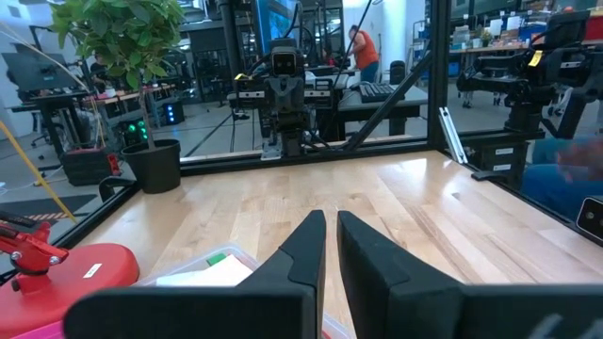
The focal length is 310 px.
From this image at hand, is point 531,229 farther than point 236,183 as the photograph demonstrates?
No

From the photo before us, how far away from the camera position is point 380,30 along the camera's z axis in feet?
13.68

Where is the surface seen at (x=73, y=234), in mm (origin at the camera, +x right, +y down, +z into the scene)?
(-377, 101, 493)

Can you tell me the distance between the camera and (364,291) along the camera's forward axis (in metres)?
0.07

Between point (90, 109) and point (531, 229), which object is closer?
point (531, 229)

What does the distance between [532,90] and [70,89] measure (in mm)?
4549

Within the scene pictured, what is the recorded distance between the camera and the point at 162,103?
4.60 m

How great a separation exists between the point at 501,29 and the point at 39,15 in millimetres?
6453

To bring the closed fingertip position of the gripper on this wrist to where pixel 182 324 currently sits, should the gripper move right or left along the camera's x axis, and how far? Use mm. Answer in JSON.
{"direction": "left", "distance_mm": 25}

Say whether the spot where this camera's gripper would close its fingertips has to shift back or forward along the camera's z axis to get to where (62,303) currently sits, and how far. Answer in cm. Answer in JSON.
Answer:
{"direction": "forward", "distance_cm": 21.0}

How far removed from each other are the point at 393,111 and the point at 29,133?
17.260 feet

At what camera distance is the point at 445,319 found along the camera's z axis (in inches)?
1.57

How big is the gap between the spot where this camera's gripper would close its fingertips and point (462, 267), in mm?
310

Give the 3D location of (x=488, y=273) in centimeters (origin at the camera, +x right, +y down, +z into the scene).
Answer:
(20.5, 11.2, 33.6)

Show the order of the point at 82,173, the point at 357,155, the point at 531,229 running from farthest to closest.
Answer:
the point at 82,173
the point at 357,155
the point at 531,229

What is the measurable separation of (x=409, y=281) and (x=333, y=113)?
1104mm

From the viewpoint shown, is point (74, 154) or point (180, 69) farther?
point (180, 69)

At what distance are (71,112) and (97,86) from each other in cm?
45.6

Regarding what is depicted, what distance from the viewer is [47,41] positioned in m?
4.07

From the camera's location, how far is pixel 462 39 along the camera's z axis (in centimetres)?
445.3

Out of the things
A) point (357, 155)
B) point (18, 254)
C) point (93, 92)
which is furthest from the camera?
point (93, 92)

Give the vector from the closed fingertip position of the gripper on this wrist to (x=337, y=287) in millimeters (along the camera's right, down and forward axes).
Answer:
(28, 110, 230)

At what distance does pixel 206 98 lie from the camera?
4868 mm

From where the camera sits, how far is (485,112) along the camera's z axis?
431.7 cm

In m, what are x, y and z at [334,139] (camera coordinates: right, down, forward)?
(0.119, -0.124, 1.166)

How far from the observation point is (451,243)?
39.5 centimetres

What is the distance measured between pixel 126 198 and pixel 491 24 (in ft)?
17.01
